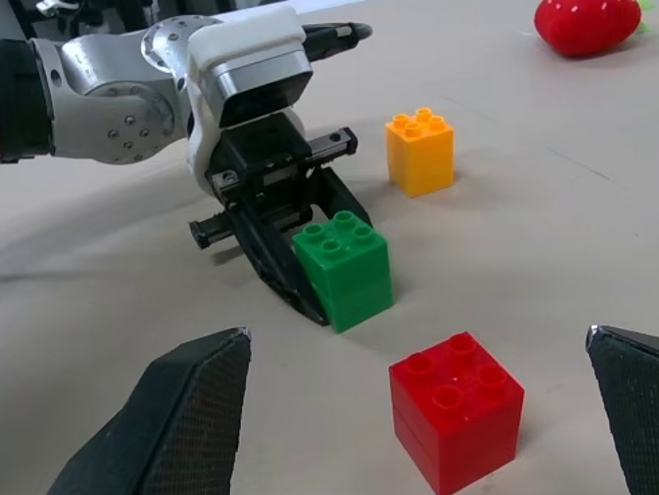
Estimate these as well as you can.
From the camera's viewpoint, on which side of the green cube @ (340,253) is the red cube @ (457,401) not located: right or left?
Options: left | right
=> left
With y measured upward from the image's bottom edge, is the y of the red cube @ (457,401) less than the y of the green cube @ (340,253)?
Options: yes | no
=> yes
A scan reads the image's pixels row by row starting from the bottom. Which does it reach first, the orange-yellow cube @ (421,136) or the green cube @ (340,253)?
Options: the green cube | the orange-yellow cube
=> the green cube
Which wording, farther from or closer to, turns 'the orange-yellow cube @ (421,136) is ___ the lens than the red cube @ (457,401)' into an incorrect statement?
Options: farther from | closer to
=> closer to
If the red cube @ (457,401) were pushed straight toward the green cube @ (340,253), which way would it move from the camera's view, right or left?
Options: right | left
=> left
